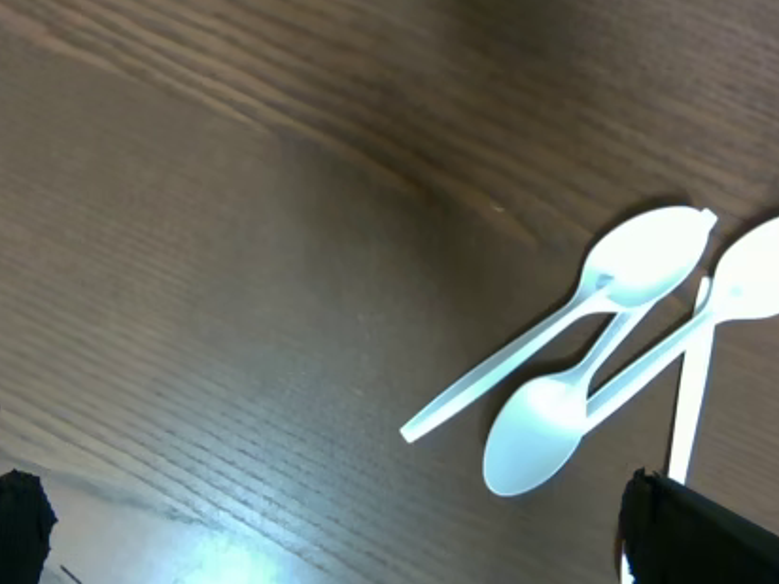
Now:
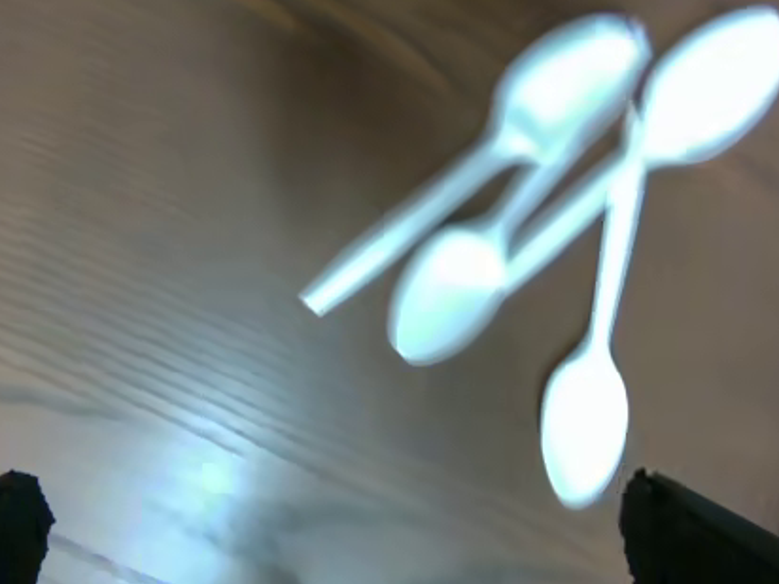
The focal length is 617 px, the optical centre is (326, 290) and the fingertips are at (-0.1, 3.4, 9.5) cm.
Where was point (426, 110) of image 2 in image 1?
[520, 267]
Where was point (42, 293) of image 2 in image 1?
[161, 407]
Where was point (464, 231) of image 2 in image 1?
[552, 377]
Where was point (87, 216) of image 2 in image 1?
[209, 340]
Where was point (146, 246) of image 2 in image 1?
[258, 371]
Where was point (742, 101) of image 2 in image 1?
out of view
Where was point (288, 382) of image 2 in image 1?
[378, 506]
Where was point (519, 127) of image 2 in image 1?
[605, 291]
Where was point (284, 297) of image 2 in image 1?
[381, 426]
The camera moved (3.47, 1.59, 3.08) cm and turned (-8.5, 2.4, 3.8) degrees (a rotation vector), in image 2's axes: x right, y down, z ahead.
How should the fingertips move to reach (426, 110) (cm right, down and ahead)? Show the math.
Match in image 1: (520, 267)
Lens distortion: small
With the camera's turn undone = (520, 267) rotated by (8.5, -2.4, -3.8) degrees = (490, 163)
Disparity in x = 490 - 426 = 64 px
Pixels from centre = 490 - 326 = 164 px
Depth = (focal length · move right - pixels from centre · move ahead) / disparity = (617 · 3.47 - 164 · 3.08) / 64 = (2140.99 - 505.12) / 64 = 1635.87 / 64 = 25.6 cm
Right of the camera = (x - centre x) · depth / focal length = (426 - 326) · 25.6 / 617 = 4.1 cm
Down from the camera = (y - centre y) · depth / focal length = (110 - 290) · 25.6 / 617 = -7.5 cm
Offset = (right, down, depth) - fingertips = (4.1, -7.5, 25.6) - (-0.1, 3.4, 9.5) = (4.2, -10.9, 16.1) cm
Would closing now pinch that exact spot? no
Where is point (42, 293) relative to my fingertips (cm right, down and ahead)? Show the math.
Match in image 1: (161, 407)
Lens distortion: small
With the camera's turn undone = (161, 407) rotated by (8.5, -2.4, -3.8) degrees = (141, 326)
Disparity in x = 141 - 42 = 99 px
Pixels from centre = 141 - 326 = -185 px
Depth = (focal length · move right - pixels from centre · move ahead) / disparity = (617 · 3.47 - (-185) · 3.08) / 99 = (2140.99 - (-569.8)) / 99 = 2710.79 / 99 = 27.4 cm
Right of the camera = (x - centre x) · depth / focal length = (42 - 326) · 27.4 / 617 = -12.6 cm
Down from the camera = (y - centre y) · depth / focal length = (293 - 290) · 27.4 / 617 = 0.1 cm
Offset = (right, down, depth) - fingertips = (-12.6, 0.1, 27.4) - (-0.1, 3.4, 9.5) = (-12.5, -3.3, 17.9) cm
Would closing now pinch that exact spot? no
